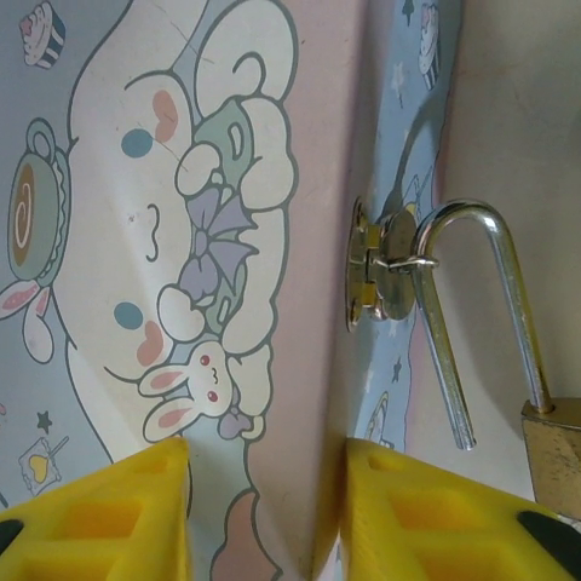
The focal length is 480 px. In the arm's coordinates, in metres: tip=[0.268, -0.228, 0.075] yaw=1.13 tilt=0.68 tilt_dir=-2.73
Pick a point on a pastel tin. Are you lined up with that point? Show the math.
Pastel tin: at (116, 242)
Where the gripper would land if lowered vertically: (270, 466)
Error right in the image ≈ -0.025 m
Error up in the image ≈ 0.044 m
Image right, in the arm's axes = (cos(yaw), sin(yaw)) = (cos(1.13), sin(1.13)) = (0.427, 0.904)
Image up, in the arm's axes = (-sin(yaw), cos(yaw)) = (-0.904, 0.427)
Move = error right × image right + error up × image up = -0.025 × (0.427, 0.904) + 0.044 × (-0.904, 0.427) = (-0.050, -0.004) m
Goal = tip + move = (0.268, -0.228) + (-0.050, -0.004) = (0.218, -0.232) m
Length of the move = √((-0.050)² + (-0.004)²) = 0.050 m
Lined up (within 0.02 m)? 0.050 ≥ 0.02, so no
